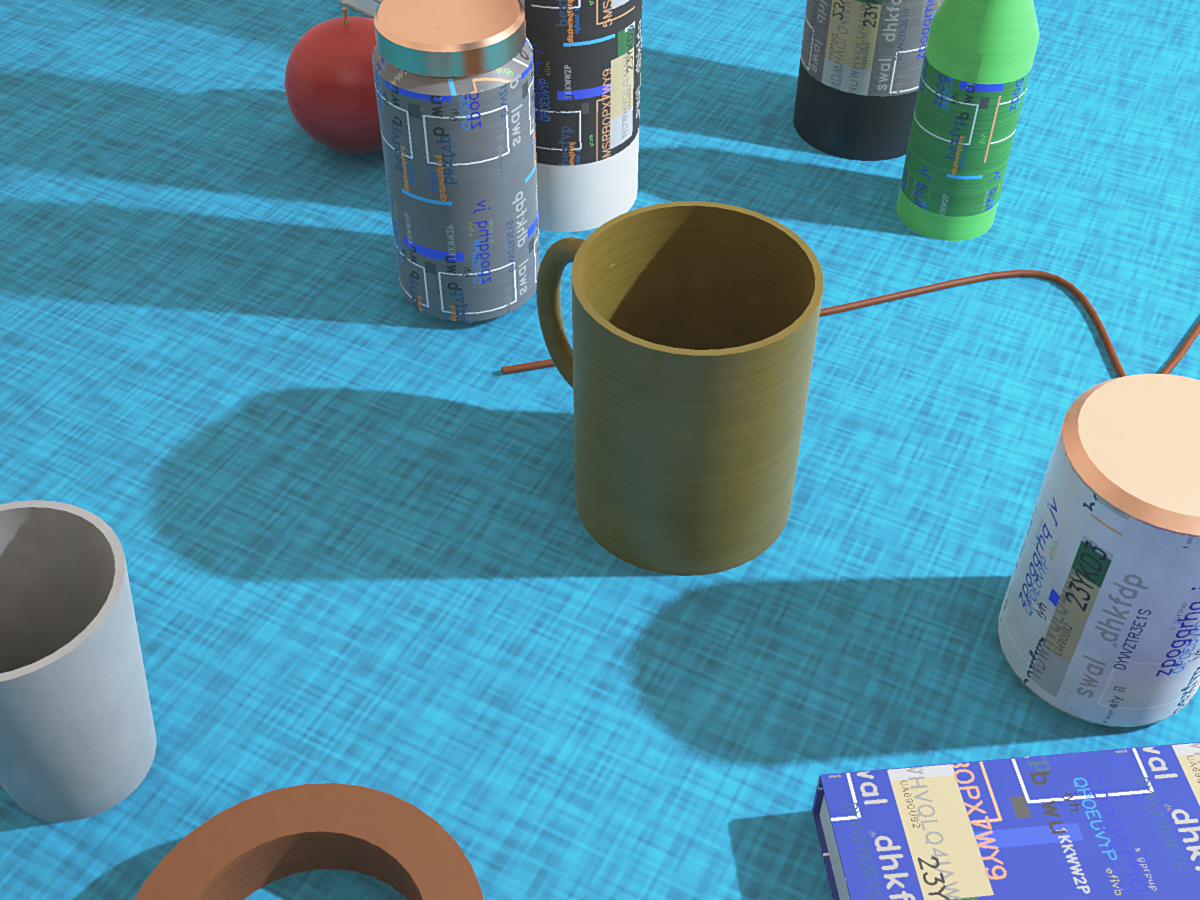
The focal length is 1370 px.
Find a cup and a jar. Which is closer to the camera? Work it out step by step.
Cup: at (81, 689), depth ≈ 41.7 cm
Jar: at (459, 153), depth ≈ 58.2 cm
Compare the depths: 41.7 < 58.2
Answer: cup
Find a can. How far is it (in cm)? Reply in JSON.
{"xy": [1114, 558], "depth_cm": 43.8}
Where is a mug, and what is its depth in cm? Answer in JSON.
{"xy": [678, 415], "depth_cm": 48.4}
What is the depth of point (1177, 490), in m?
0.43
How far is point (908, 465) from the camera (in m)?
0.59
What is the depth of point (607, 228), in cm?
51.5
